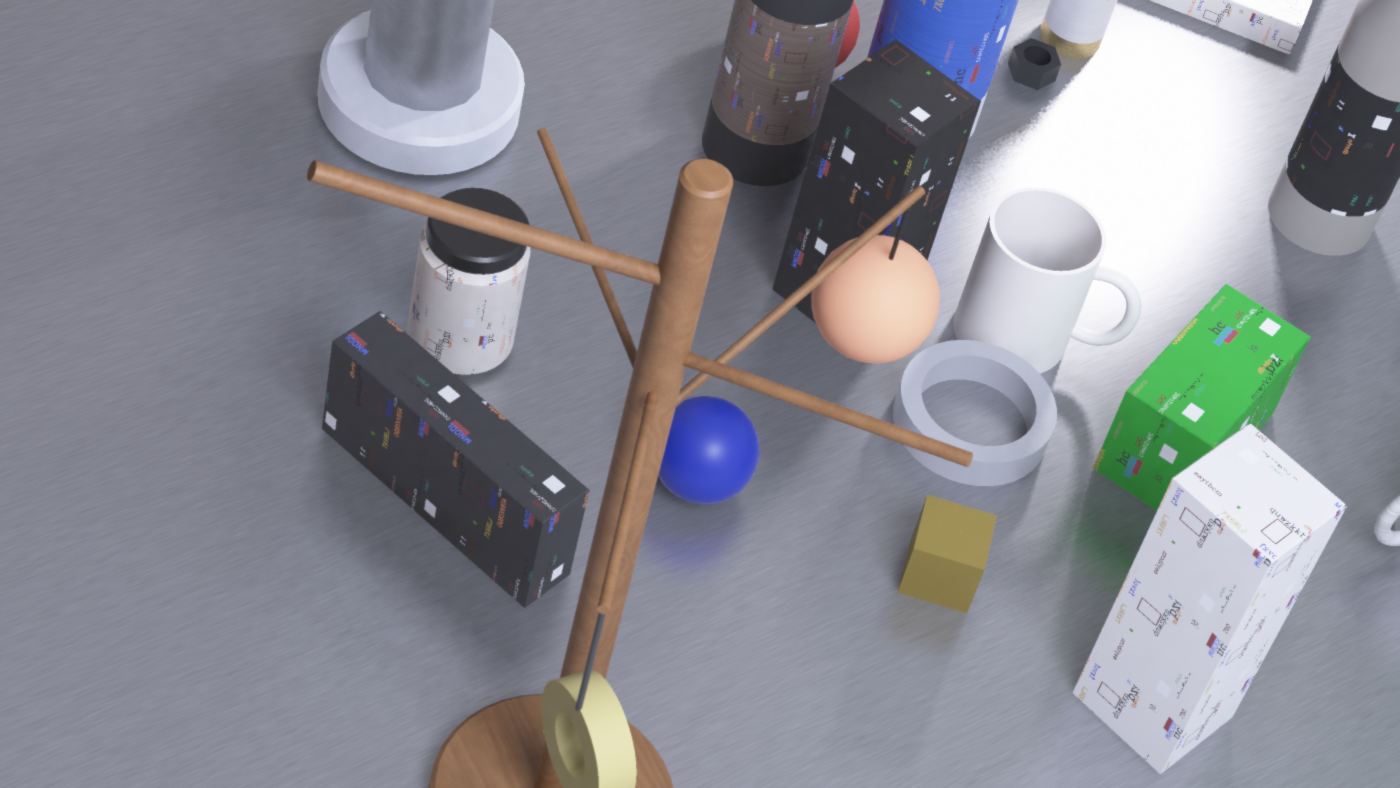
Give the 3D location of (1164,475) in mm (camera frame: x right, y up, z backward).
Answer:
(294, -52, -1881)

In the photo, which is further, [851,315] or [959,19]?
[959,19]

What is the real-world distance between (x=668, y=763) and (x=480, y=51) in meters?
0.521

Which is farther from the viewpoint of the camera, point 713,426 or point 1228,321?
point 1228,321

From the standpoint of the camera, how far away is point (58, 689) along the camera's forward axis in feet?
5.496

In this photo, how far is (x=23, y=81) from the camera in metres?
1.978

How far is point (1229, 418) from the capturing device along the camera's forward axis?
185.8 cm

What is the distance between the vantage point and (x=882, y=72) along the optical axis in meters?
1.843

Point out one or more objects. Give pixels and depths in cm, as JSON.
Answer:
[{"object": "box", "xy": [453, 458], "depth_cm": 173.8}]

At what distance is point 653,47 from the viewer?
2.106 m

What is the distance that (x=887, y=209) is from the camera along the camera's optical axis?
1852mm

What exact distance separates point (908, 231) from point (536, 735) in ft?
1.384

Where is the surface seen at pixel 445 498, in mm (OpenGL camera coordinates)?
(-152, -62, -1767)

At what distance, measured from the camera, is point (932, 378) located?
76.11 inches

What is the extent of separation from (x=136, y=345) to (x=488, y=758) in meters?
0.371

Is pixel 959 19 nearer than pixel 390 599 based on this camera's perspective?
No

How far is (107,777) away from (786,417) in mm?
502

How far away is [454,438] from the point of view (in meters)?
1.734
